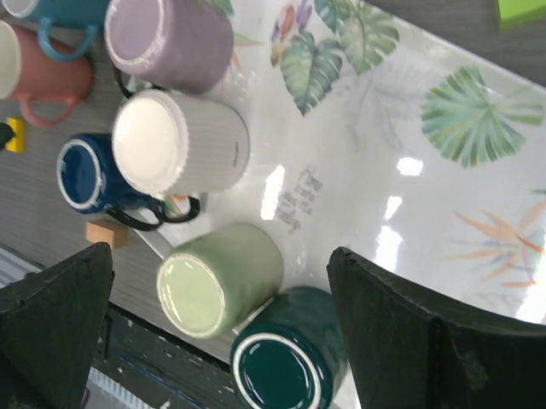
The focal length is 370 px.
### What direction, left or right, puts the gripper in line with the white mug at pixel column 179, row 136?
Left.

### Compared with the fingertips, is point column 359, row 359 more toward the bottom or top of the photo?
Bottom.

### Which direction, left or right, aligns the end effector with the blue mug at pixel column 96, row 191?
Left.

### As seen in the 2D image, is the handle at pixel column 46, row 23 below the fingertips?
No.

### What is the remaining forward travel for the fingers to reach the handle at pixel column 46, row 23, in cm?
Approx. 30.8 cm.

